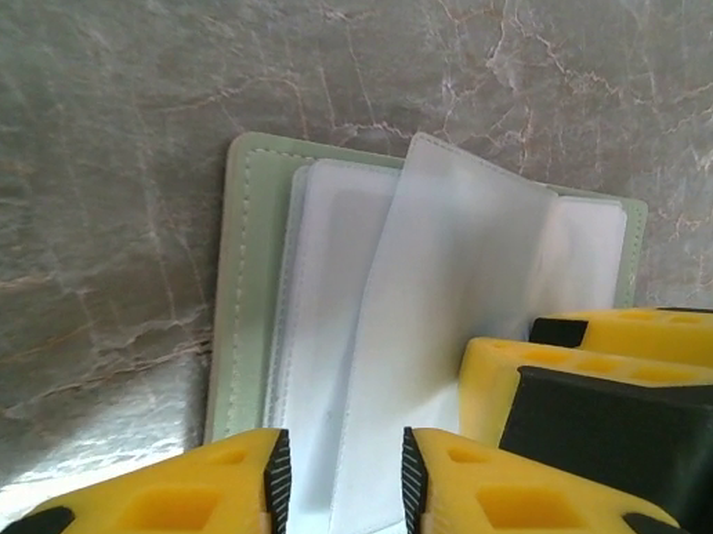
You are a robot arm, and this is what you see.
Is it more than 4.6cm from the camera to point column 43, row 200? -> Yes.
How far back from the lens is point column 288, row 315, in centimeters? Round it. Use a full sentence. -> The distance from the camera to point column 288, row 315 is 12cm.
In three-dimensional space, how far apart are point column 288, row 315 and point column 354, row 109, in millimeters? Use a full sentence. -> In the real scene, point column 288, row 315 and point column 354, row 109 are separated by 48mm, point to point.
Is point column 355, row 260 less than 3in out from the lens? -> No.
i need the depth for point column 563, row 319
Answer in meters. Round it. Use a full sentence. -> In this image, the depth of point column 563, row 319 is roughly 0.16m.
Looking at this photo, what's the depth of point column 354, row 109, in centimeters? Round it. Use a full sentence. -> The camera sees point column 354, row 109 at a depth of 12cm.
